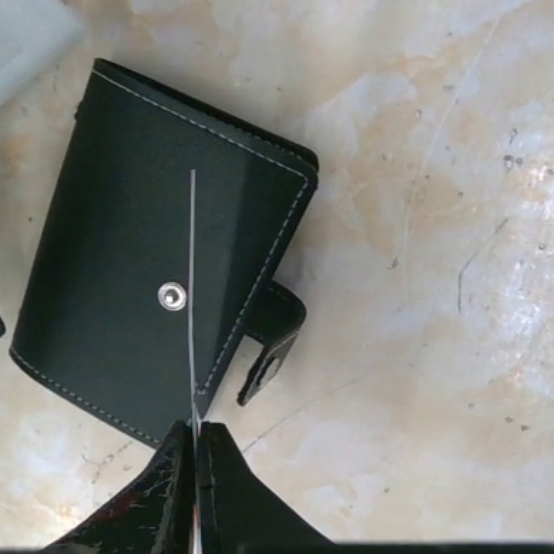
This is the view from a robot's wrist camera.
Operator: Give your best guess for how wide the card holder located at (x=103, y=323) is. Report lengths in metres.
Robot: 0.088
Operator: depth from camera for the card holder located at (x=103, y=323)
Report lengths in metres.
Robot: 0.199
